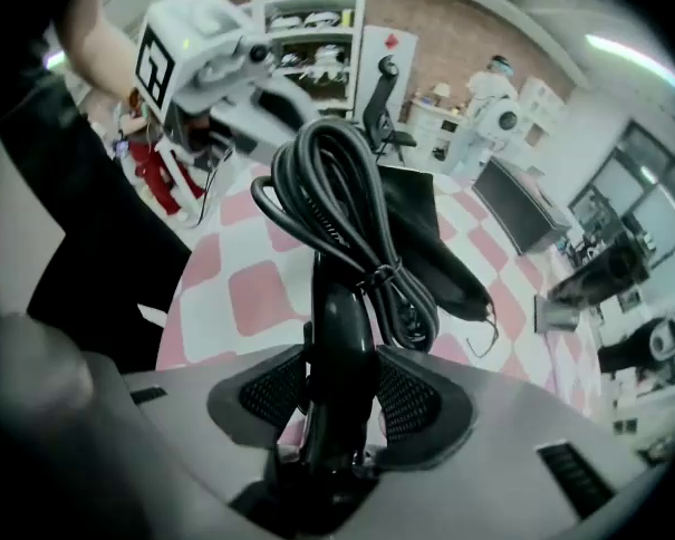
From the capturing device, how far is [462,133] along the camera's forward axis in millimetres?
1361

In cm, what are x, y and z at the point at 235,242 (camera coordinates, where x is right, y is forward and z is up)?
(-14.4, 21.8, 3.8)

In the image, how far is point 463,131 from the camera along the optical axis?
4.356ft

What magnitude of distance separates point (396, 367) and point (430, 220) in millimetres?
244

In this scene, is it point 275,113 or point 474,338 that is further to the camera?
point 474,338

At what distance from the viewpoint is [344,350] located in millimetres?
92

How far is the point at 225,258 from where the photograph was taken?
8.07 inches

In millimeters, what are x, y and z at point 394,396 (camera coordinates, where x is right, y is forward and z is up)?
(28, 71, -64)

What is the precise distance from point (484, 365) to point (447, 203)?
0.923ft

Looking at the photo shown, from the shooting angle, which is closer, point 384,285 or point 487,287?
point 384,285

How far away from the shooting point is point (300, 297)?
18.4 cm

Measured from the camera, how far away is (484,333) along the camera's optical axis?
0.161 m

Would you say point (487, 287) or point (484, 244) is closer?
point (487, 287)

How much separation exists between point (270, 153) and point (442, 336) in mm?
239

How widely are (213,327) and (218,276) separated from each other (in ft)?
0.216

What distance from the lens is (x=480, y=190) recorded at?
0.951 feet

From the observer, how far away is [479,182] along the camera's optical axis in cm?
28.8

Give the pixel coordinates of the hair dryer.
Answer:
[335, 310]
